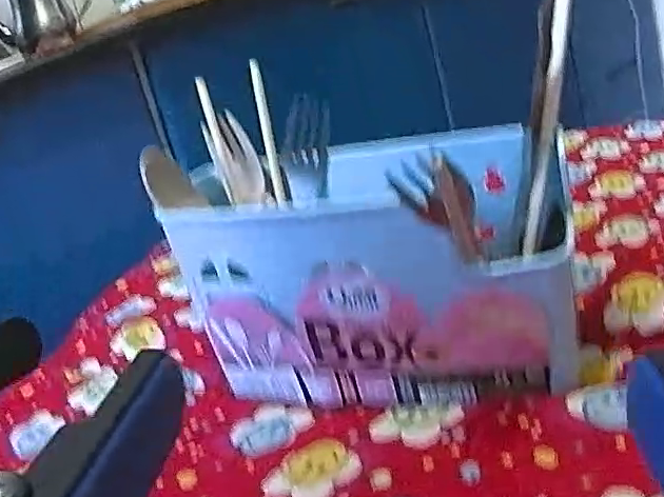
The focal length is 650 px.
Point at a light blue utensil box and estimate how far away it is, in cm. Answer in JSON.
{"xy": [338, 299], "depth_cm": 27.8}
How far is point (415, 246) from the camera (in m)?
0.26
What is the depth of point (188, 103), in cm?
79.2
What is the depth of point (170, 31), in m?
0.76
